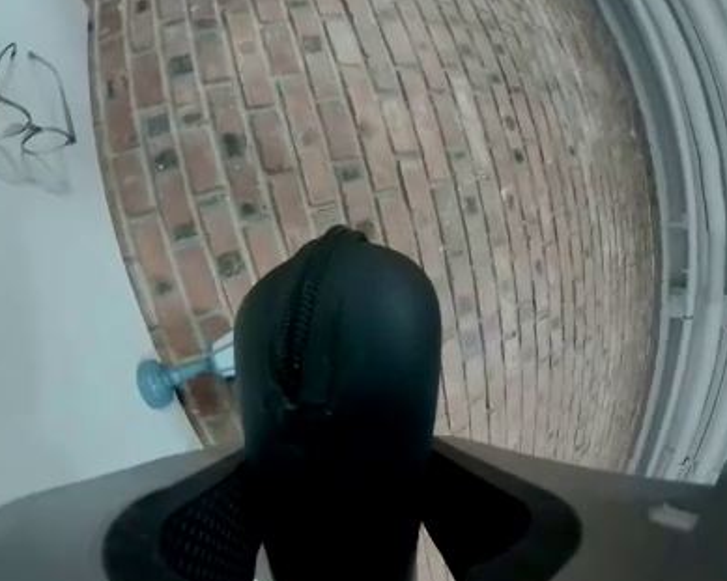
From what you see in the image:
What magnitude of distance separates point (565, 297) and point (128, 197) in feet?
3.248

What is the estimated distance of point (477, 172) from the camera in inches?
21.58

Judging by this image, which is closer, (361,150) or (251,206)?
(251,206)

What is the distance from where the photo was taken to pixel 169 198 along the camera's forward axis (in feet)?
1.217

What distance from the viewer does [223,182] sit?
39.7cm

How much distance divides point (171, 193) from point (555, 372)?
3.274ft

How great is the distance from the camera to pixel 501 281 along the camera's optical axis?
60.1 cm

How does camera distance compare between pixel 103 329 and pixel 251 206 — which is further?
pixel 251 206

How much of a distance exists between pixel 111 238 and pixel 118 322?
13.7 cm

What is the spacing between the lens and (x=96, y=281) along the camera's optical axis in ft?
0.885

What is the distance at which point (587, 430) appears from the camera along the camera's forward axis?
86.3 cm

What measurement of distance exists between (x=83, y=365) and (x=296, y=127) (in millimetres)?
447

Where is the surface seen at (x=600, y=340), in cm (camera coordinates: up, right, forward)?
(-16.1, 79.0, 79.0)

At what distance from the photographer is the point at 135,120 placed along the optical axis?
33.2 cm

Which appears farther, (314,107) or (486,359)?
(486,359)

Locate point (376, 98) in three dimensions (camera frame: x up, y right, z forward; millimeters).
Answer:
(351, 29, 462)

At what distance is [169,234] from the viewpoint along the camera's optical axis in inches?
14.88
